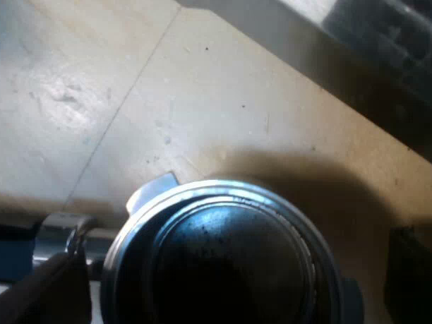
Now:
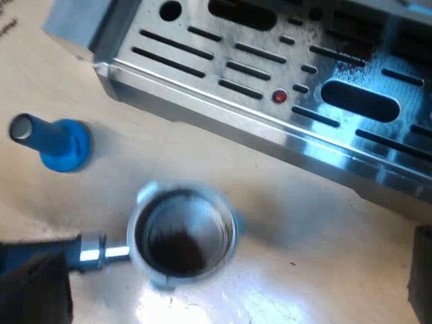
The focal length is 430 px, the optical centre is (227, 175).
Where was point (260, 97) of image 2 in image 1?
out of view
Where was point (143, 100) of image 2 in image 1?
out of view
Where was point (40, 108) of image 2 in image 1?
out of view
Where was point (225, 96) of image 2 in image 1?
out of view
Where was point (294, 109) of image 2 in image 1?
out of view
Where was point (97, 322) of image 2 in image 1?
out of view
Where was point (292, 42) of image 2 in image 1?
out of view
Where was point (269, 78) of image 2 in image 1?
out of view
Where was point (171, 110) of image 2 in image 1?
out of view
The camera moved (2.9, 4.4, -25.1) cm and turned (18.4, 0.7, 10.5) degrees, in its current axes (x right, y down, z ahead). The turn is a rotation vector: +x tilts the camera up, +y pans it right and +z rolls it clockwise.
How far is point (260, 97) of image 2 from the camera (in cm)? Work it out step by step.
Match in image 1: out of view, so can't triangulate
Estimated depth ≈ 32.9 cm
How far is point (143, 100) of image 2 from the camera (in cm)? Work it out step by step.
Match in image 1: out of view, so can't triangulate
Estimated depth ≈ 37.6 cm
